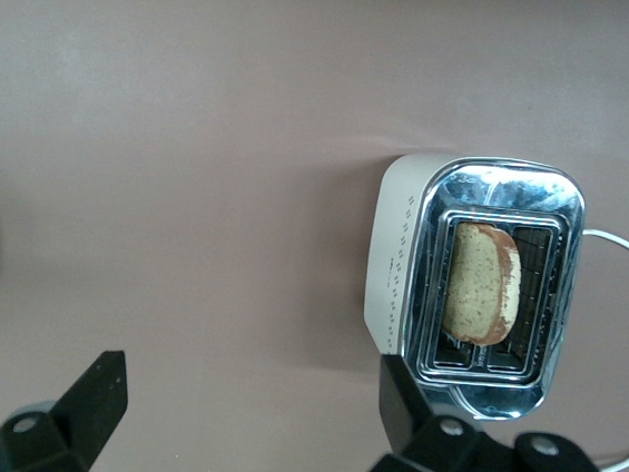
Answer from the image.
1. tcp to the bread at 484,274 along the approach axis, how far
19.7 cm.
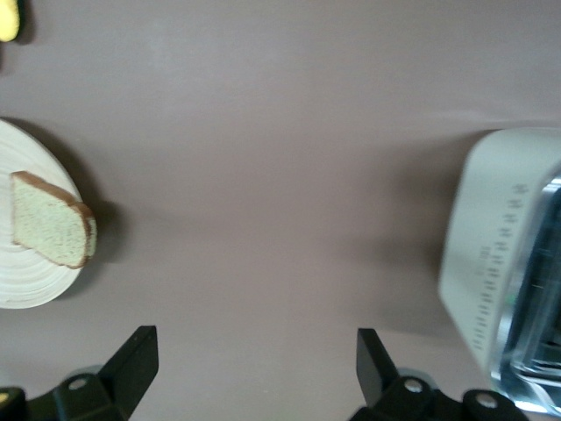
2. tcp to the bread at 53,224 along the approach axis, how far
30.3 cm.
